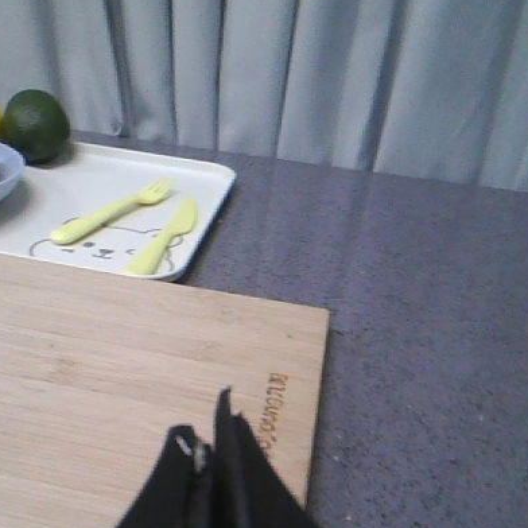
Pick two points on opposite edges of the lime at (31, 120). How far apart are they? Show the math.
Physical span ≈ 6.7 cm
Edge pixels: (9, 100), (59, 147)
Span in the image = √((59 − 9)² + (147 − 100)²) = 69 px
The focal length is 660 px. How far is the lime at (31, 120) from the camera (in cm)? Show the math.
Depth = focal length × physical span ÷ span in the image = 660 × 6.7 ÷ 69 = 64.1 cm
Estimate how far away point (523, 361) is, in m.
0.441
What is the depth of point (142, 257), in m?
0.514
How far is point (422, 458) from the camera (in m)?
0.352
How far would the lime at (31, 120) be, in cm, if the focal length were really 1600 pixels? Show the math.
Depth = focal length × physical span ÷ span in the image = 1600 × 6.7 ÷ 69 = 155.4 cm
